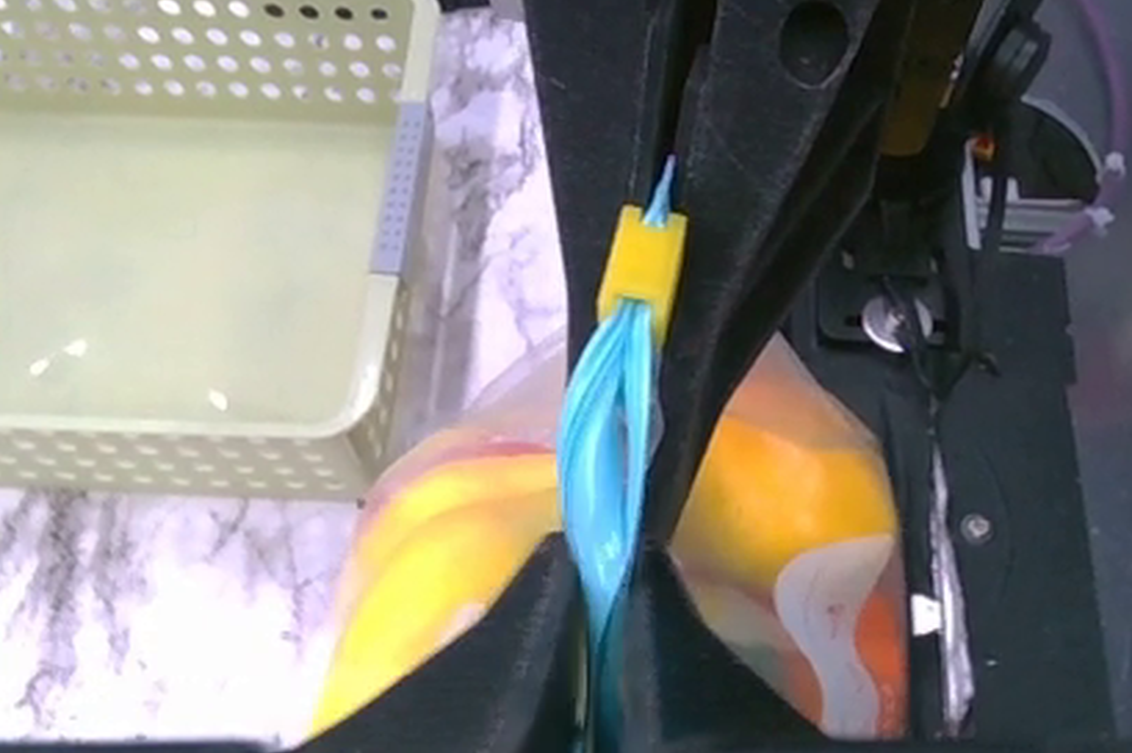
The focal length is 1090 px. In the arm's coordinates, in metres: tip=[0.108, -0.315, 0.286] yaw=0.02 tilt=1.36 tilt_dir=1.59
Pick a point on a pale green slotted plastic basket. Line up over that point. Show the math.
Pale green slotted plastic basket: at (87, 222)
Where the gripper would land: (605, 560)
Error right in the image ≈ -0.247 m
Error up in the image ≈ 0.258 m
Image right, in the arm's axes = (cos(yaw), sin(yaw)) = (cos(0.02), sin(0.02)) = (1.000, 0.020)
Image up, in the arm's axes = (-sin(yaw), cos(yaw)) = (-0.020, 1.000)
Move = error right * image right + error up * image up = -0.247 * (1.000, 0.020) + 0.258 * (-0.020, 1.000) = (-0.252, 0.253) m
Goal = tip + move = (0.108, -0.315) + (-0.252, 0.253) = (-0.144, -0.062) m
Distance to move = sqrt((-0.252)^2 + 0.253^2) = 0.357 m
Lined up already (within 0.02 m)? 0.357 >= 0.02, so no
